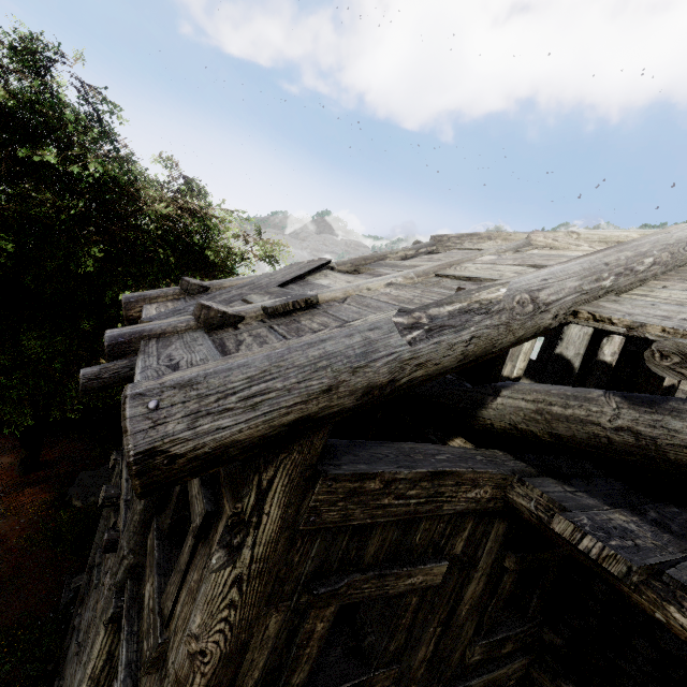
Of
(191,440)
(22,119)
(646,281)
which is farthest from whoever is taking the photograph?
(22,119)

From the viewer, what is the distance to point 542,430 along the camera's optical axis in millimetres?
2955

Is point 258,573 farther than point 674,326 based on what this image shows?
No

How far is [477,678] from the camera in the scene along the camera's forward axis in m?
3.96

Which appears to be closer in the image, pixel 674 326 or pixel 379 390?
pixel 379 390

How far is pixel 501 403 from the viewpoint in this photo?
10.8ft

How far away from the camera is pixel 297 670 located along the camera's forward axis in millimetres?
2525

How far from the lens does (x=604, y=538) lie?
2318mm

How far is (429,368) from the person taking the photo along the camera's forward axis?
214 cm

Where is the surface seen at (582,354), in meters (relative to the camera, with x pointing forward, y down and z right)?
(7.36, 0.24, 5.12)

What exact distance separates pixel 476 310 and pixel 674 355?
1.24 meters

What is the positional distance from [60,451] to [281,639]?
1693 centimetres

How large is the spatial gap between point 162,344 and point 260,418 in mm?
2013

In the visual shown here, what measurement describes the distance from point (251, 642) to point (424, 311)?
2504 mm

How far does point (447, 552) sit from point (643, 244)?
11.5 ft

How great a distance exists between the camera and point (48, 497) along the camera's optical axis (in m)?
11.8

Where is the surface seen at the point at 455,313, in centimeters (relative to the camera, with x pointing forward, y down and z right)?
(239, -21, 78)

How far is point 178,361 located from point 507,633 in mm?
4686

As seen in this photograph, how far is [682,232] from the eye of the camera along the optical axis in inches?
147

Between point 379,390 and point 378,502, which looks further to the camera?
point 378,502

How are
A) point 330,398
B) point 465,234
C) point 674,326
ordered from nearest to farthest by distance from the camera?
point 330,398 < point 674,326 < point 465,234

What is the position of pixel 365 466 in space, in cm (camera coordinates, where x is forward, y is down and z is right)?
(226, 81, 14)

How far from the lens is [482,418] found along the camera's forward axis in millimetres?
3432
